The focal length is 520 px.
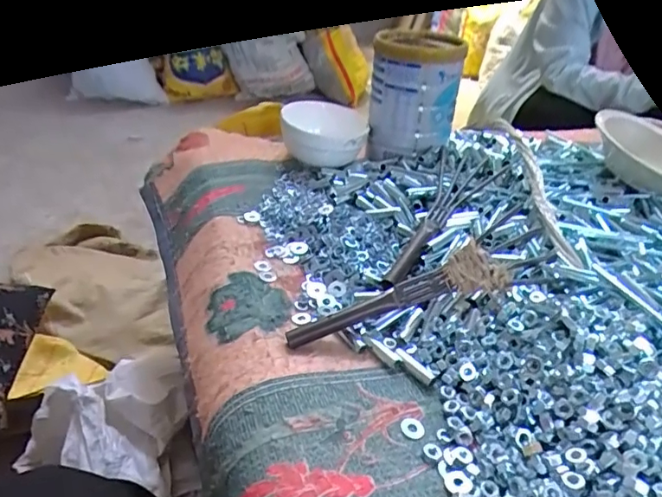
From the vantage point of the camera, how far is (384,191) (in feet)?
2.134

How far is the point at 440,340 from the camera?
1.532 ft

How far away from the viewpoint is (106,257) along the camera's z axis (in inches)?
47.90

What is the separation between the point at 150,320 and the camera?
1053 millimetres

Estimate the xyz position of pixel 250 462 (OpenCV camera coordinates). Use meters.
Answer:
(-0.057, 0.152, 0.366)

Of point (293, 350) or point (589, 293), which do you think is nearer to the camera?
point (293, 350)

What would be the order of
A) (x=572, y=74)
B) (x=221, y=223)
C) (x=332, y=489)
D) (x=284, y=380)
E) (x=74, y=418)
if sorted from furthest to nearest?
(x=572, y=74), (x=74, y=418), (x=221, y=223), (x=284, y=380), (x=332, y=489)

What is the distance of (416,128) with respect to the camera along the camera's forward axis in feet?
2.398

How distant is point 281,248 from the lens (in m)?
0.588

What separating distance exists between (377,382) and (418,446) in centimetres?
6.5

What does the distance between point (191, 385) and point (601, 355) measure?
35.3 centimetres

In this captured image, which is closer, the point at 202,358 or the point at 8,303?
the point at 202,358

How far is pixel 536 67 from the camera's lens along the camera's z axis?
4.436 feet

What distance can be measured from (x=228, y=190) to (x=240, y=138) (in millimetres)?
161

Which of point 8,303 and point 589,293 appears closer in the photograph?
point 589,293

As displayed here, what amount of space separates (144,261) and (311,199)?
0.692m

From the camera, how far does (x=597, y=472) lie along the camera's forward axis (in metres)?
0.346

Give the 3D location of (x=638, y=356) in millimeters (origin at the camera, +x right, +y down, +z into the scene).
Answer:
(233, 82, 392)

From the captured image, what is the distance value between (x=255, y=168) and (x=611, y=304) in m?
0.465

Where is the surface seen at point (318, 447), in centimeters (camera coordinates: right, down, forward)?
(-0.9, 14.3, 37.3)

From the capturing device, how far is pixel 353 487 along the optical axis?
351 millimetres

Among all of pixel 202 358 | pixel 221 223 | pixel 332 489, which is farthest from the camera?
pixel 221 223

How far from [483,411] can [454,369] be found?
0.047 meters
